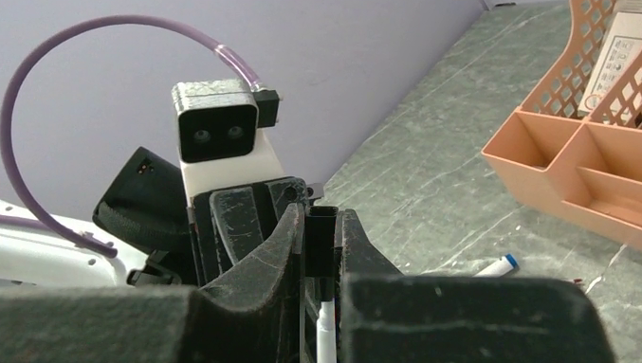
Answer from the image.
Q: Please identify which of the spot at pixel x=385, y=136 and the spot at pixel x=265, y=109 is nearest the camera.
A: Looking at the spot at pixel x=385, y=136 and the spot at pixel x=265, y=109, what sits nearer the lens is the spot at pixel x=265, y=109.
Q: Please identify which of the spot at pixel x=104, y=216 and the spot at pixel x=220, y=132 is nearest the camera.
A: Looking at the spot at pixel x=104, y=216 and the spot at pixel x=220, y=132, what sits nearer the lens is the spot at pixel x=220, y=132.
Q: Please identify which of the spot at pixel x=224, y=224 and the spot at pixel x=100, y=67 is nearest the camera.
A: Looking at the spot at pixel x=224, y=224 and the spot at pixel x=100, y=67, what sits nearer the lens is the spot at pixel x=224, y=224.
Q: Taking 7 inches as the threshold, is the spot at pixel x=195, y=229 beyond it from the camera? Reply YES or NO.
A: YES
